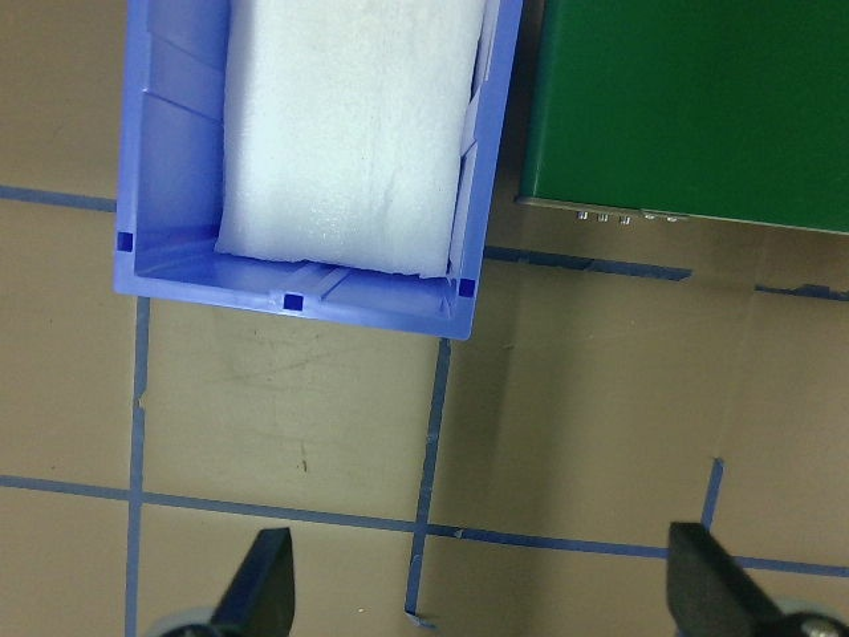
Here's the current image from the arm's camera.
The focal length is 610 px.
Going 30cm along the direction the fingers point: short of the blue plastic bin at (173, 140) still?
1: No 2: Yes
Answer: 1
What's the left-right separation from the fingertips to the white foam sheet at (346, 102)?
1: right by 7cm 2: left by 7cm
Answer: 2
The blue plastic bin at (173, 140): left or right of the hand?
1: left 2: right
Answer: 1
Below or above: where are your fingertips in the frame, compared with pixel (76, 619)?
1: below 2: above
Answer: 2
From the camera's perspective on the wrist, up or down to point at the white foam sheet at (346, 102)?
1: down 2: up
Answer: 2
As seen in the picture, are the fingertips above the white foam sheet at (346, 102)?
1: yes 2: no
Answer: 2
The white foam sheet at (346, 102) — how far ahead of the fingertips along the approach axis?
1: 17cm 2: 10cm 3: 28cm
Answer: 3
